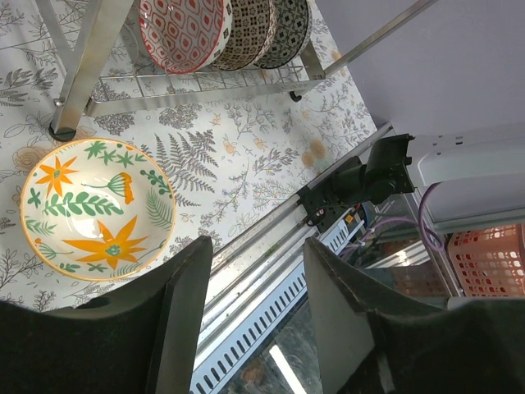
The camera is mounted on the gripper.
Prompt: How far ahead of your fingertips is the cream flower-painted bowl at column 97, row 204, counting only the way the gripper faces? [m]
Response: ~0.114 m

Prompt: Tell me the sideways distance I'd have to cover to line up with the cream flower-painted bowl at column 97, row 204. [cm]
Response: 15.7 cm left

